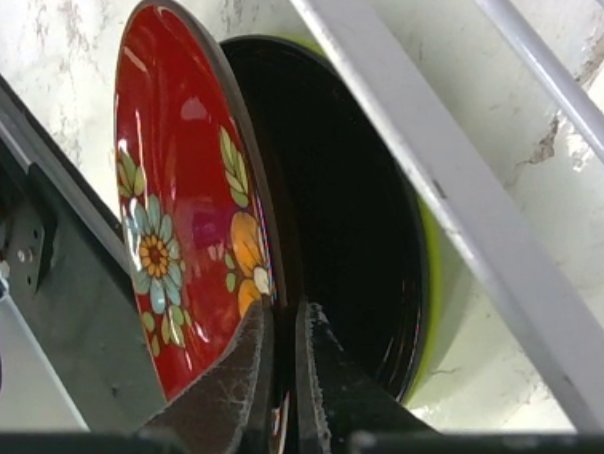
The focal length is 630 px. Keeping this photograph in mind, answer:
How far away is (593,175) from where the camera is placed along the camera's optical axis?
15.8 centimetres

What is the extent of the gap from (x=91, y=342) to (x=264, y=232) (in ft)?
0.927

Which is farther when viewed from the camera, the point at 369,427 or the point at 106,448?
the point at 369,427

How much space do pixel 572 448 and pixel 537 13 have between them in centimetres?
15.1

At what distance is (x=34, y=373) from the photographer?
46.2 centimetres

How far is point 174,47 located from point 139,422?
0.239 meters

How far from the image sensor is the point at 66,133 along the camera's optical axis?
1.212ft

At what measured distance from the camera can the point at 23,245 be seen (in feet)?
1.378

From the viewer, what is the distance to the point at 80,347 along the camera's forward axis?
1.283ft

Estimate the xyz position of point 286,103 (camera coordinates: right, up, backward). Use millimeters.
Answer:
(-5, 40, -203)

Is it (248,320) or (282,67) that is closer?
(248,320)

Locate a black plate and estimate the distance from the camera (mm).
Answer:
(347,211), 196 mm

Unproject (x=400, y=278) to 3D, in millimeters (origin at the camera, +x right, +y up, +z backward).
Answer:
(30, -16, -188)

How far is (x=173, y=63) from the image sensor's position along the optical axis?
0.191 meters

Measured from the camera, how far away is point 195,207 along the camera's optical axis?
0.214 m

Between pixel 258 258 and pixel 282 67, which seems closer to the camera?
pixel 258 258

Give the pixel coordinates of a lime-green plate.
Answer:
(430, 301)

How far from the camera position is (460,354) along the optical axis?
19.5 cm

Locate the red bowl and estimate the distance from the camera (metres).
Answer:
[171, 211], 0.234 metres

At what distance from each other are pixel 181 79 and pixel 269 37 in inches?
1.25
